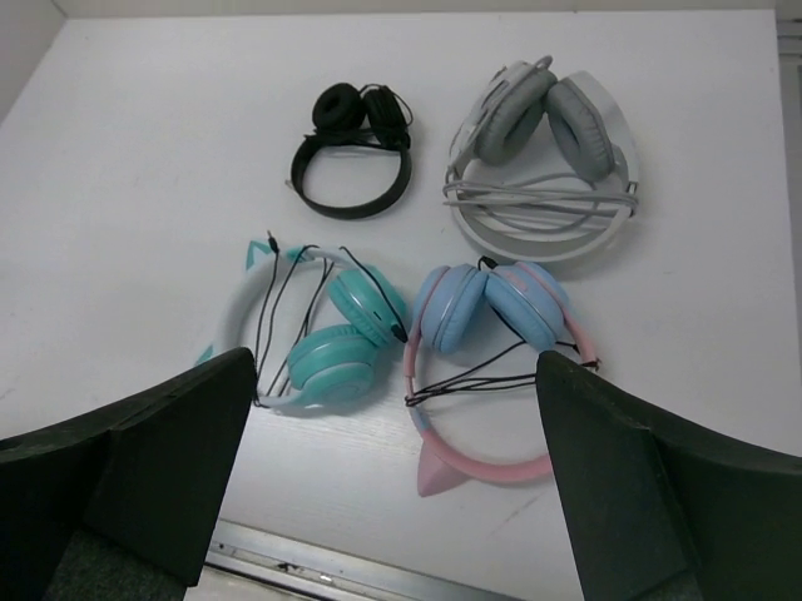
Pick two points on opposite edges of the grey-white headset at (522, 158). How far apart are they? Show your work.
Physical span ≈ 18.5 cm
Edge pixels: (450, 155), (637, 164)
Span in the image = sqrt((637 - 450)^2 + (164 - 155)^2) = 187 px
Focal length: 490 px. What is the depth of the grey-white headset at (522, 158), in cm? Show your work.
Depth = focal length * physical span / span in the image = 490 * 18.5 / 187 = 48.5 cm
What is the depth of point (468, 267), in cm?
46.3
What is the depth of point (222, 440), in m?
0.124
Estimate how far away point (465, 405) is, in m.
0.477
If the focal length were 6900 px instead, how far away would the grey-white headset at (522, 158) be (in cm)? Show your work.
Depth = focal length * physical span / span in the image = 6900 * 18.5 / 187 = 682.6 cm
